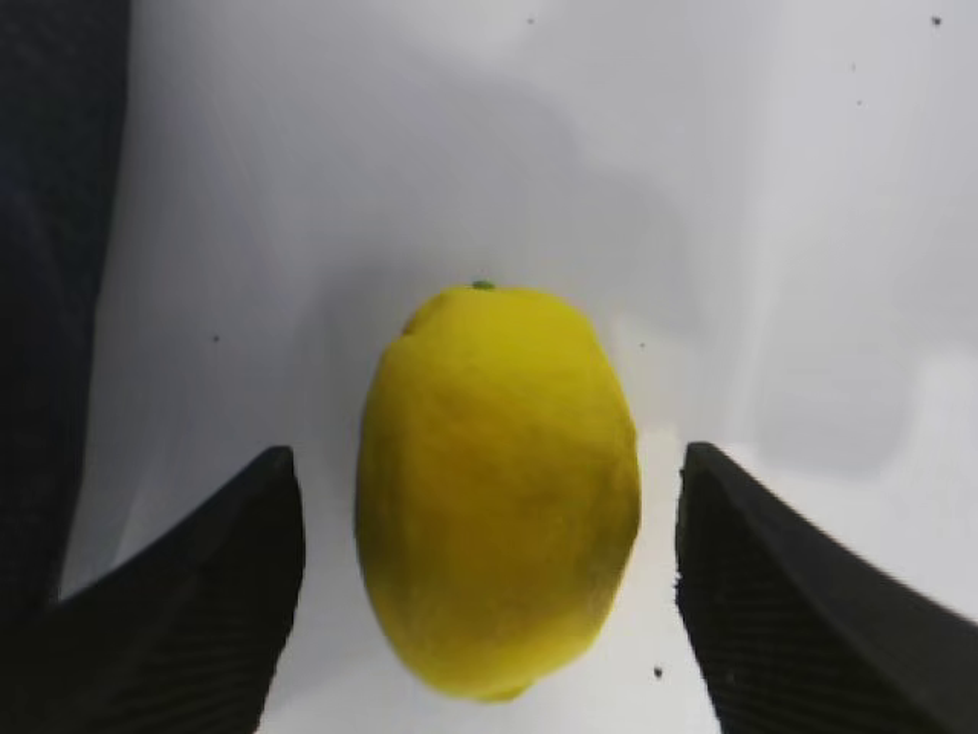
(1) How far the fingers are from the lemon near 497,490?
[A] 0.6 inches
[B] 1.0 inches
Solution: [A]
